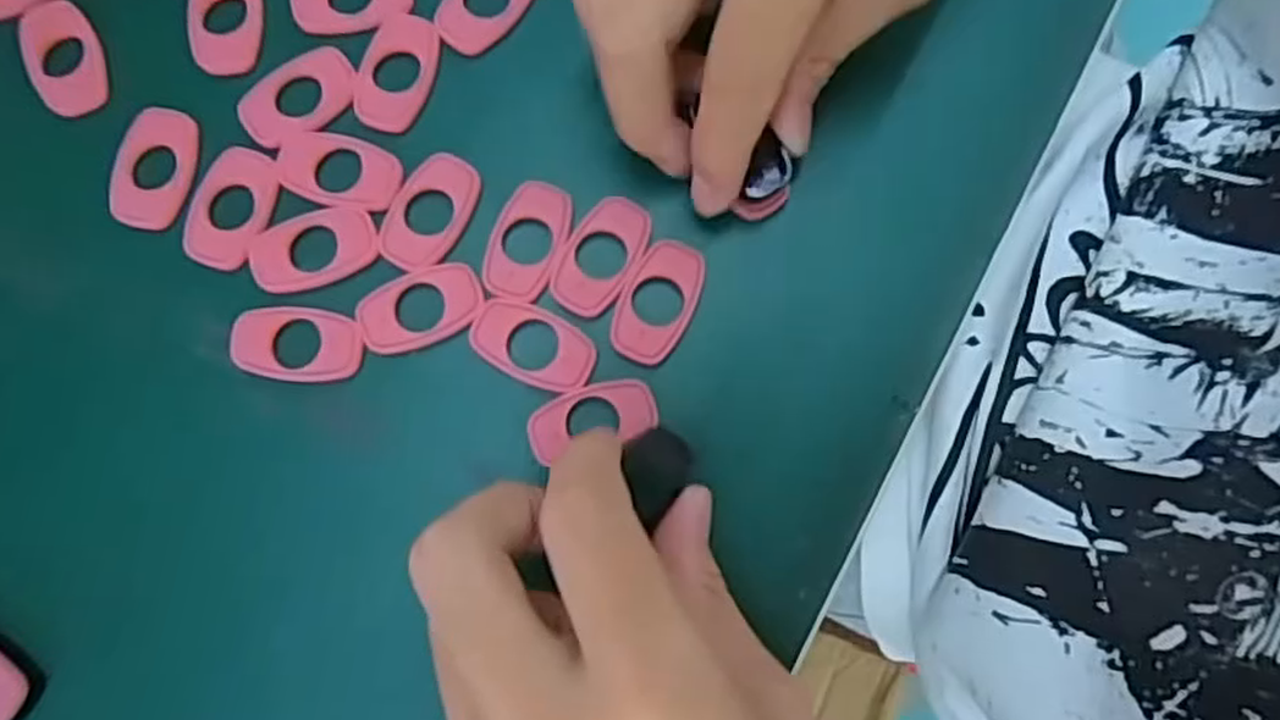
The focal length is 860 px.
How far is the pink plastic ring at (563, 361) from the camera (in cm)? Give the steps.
Edge pixels: (477, 315), (589, 378)
Physical size ~ 3.2 cm
Size in pixels = sqrt((589 - 477)**2 + (378 - 315)**2) = 129 px
Distance from the camera = focal length * physical size / size in pixels = 860 * 3.2 / 129 = 21.3 cm
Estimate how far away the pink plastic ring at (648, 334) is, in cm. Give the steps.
Edge pixels: (686, 244), (628, 359)
Physical size ~ 3.3 cm
Size in pixels = sqrt((686 - 628)**2 + (359 - 244)**2) = 129 px
Distance from the camera = focal length * physical size / size in pixels = 860 * 3.3 / 129 = 22.0 cm
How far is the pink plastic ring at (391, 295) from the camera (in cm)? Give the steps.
Edge pixels: (361, 330), (480, 285)
Physical size ~ 3.2 cm
Size in pixels = sqrt((480 - 361)**2 + (330 - 285)**2) = 127 px
Distance from the camera = focal length * physical size / size in pixels = 860 * 3.2 / 127 = 21.7 cm
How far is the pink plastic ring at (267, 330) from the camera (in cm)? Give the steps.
Edge pixels: (229, 344), (363, 344)
Physical size ~ 3.4 cm
Size in pixels = 363 - 229 = 134 px
Distance from the camera = focal length * physical size / size in pixels = 860 * 3.4 / 134 = 21.8 cm
